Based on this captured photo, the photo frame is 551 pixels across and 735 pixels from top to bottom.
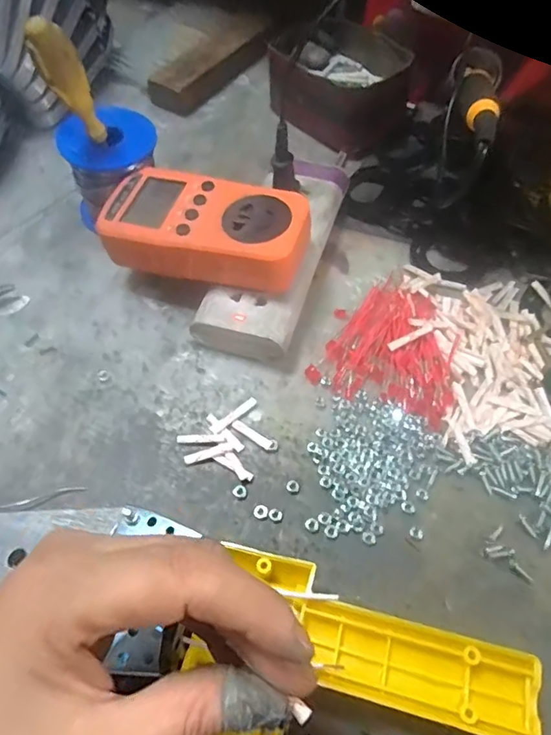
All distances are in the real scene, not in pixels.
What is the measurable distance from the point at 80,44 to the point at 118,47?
63 millimetres

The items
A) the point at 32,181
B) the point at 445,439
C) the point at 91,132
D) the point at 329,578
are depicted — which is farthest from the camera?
the point at 32,181

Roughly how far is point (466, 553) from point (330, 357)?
0.139 m

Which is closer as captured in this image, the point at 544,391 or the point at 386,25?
the point at 544,391

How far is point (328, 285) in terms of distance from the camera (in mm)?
368

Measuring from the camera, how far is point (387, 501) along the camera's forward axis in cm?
28.5

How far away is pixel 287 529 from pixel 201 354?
0.124 metres

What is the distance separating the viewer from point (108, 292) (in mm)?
360

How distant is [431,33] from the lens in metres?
0.424

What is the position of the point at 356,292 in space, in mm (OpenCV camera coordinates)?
(57, -53, 365)

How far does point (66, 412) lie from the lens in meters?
0.308

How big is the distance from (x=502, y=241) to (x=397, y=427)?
0.184m

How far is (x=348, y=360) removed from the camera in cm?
33.2

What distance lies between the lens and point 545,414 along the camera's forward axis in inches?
12.15

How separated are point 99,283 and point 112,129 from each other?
10.6 centimetres

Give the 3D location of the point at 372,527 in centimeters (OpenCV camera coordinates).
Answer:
(5.2, 8.6, 27.7)

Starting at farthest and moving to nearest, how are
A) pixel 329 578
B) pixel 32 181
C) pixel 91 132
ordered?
pixel 32 181, pixel 91 132, pixel 329 578

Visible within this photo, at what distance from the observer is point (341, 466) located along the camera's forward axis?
0.295 meters

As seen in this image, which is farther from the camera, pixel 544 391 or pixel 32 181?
pixel 32 181

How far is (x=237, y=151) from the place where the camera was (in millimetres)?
453

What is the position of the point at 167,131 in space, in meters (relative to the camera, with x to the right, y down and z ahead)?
(-0.096, -0.210, 0.457)

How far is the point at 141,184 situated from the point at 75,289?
8.7 cm

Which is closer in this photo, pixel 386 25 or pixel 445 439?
pixel 445 439
